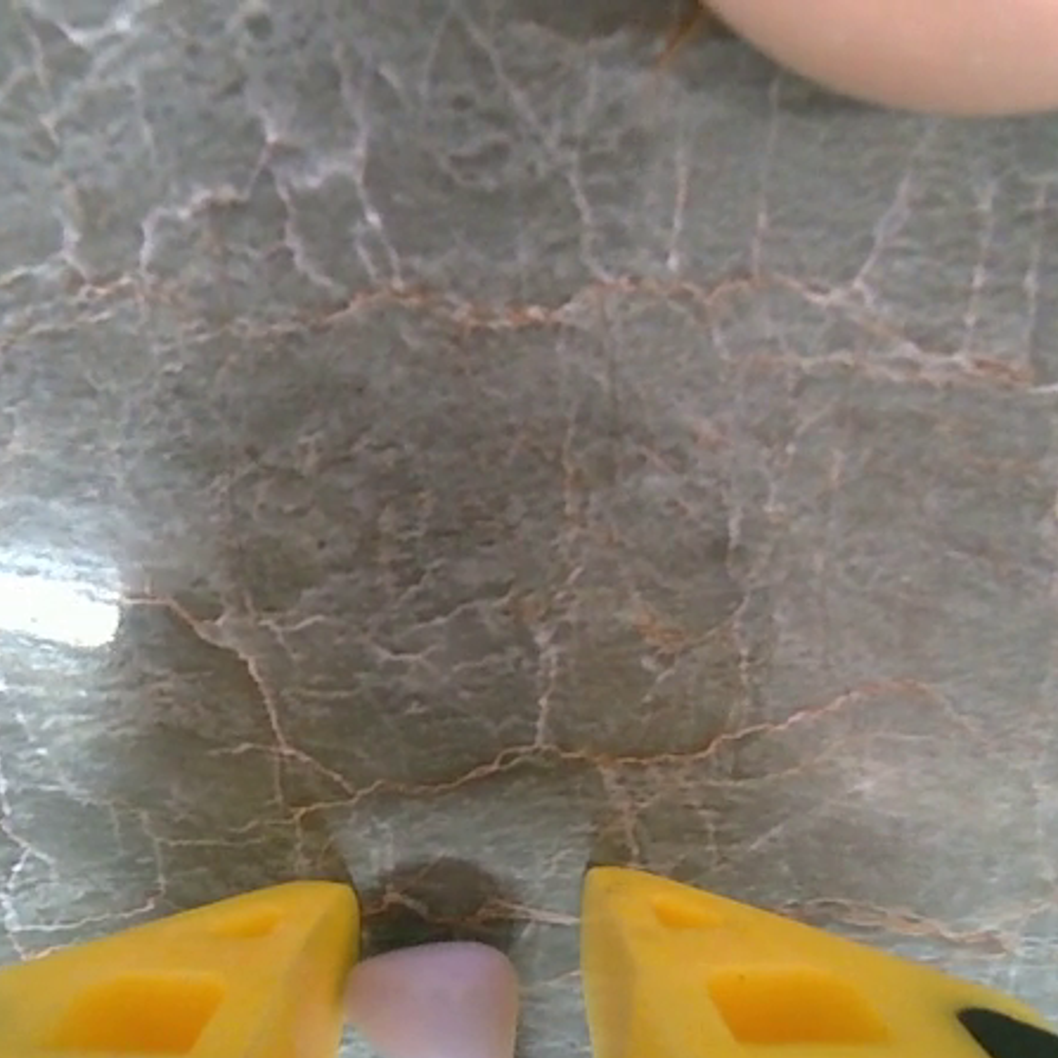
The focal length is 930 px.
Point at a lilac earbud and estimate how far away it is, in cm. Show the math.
Pixel: (439, 1004)
Endpoints: (365, 1039), (514, 1039)
Apparent size = 514 - 365 = 149 px
Physical size ~ 1.5 cm
Depth = focal length * physical size / apparent size = 930 * 1.5 / 149 = 9.4 cm
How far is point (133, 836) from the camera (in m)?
0.086
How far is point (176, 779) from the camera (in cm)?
8.4
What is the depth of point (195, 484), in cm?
7.2
